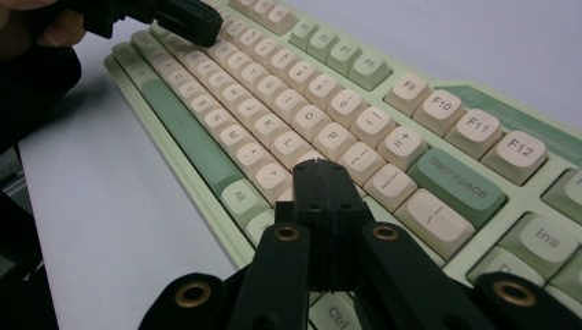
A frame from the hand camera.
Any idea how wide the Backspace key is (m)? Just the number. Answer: 0.018
